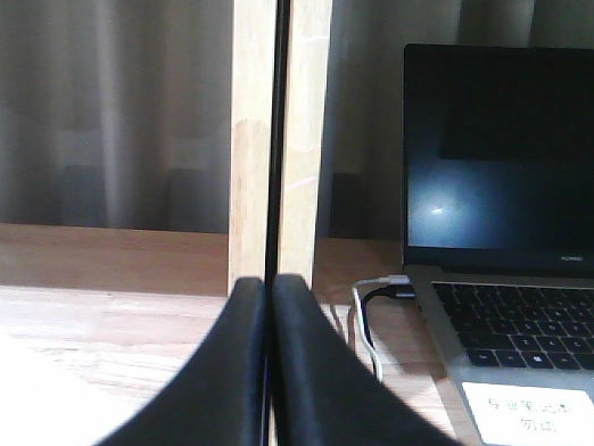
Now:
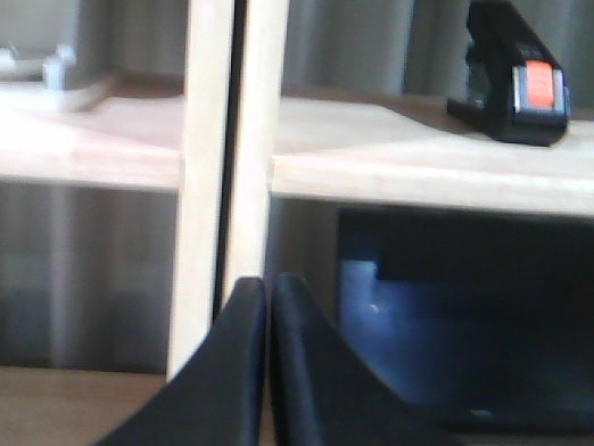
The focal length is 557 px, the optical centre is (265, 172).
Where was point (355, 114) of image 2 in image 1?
out of view
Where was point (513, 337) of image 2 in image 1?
out of view
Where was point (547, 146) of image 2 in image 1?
out of view
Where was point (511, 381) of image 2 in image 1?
out of view
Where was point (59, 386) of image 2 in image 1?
[116, 240]
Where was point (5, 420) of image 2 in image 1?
[62, 264]
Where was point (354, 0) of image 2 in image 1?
out of view
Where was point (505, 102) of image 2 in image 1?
out of view
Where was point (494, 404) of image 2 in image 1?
[584, 251]
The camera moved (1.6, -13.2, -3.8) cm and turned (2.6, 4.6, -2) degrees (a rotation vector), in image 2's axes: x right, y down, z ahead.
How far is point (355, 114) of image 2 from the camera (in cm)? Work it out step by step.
In image 1: out of view, so can't triangulate
Depth ≈ 41.0 cm
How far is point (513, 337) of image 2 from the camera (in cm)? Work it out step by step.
In image 1: out of view, so can't triangulate
Depth ≈ 59.1 cm
